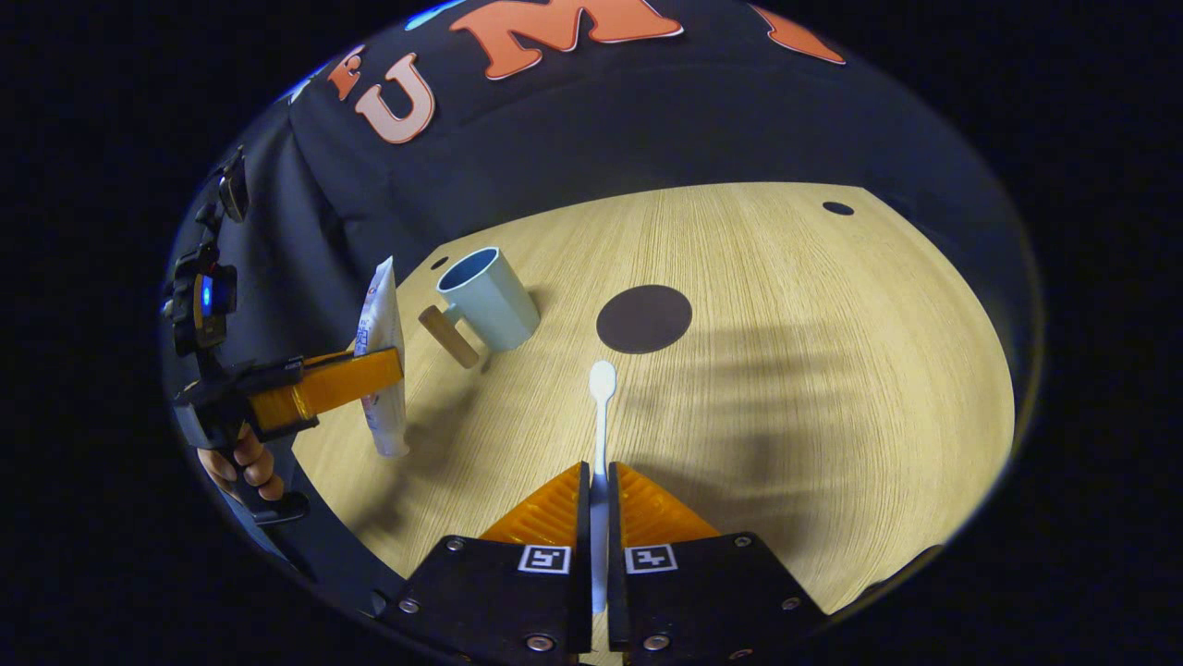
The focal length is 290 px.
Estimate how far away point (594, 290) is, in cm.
31.2
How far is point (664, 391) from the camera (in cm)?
20.1
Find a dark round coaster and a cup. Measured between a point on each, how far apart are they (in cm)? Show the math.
Dark round coaster: pixel (642, 322), depth ≈ 25.4 cm
Cup: pixel (482, 289), depth ≈ 24.0 cm
Gap in the image plane ≈ 14.3 cm
Depth gap = 25.4 - 24.0 = 1.4 cm
Distance = sqrt(gap in the image plane^2 + depth gap^2) = sqrt(14.3^2 + 1.4^2) = 14.4 cm
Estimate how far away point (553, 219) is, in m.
0.53
